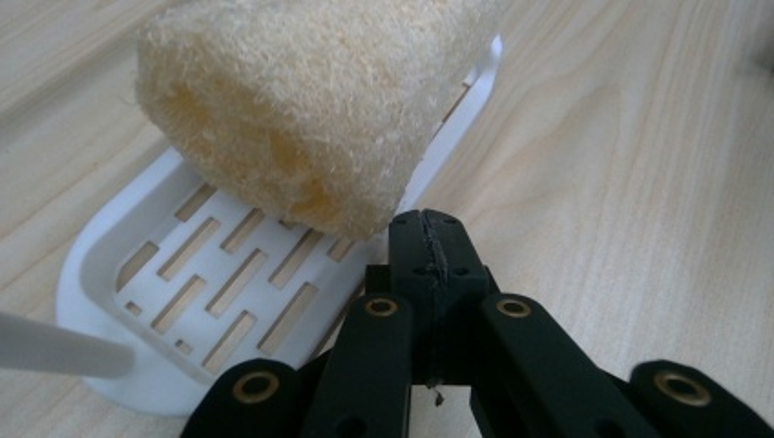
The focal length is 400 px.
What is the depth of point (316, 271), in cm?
11.6
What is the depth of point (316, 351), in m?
0.108
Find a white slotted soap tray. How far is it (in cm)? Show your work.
Pixel: (209, 285)
Endpoints: (73, 246), (316, 346)
Apparent span = √((316 - 73)² + (346 - 246)²) = 263 px
True span ≈ 6.7 cm
Depth = focal length · true span / apparent span = 400 · 6.7 / 263 = 10.2 cm
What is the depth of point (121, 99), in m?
0.138
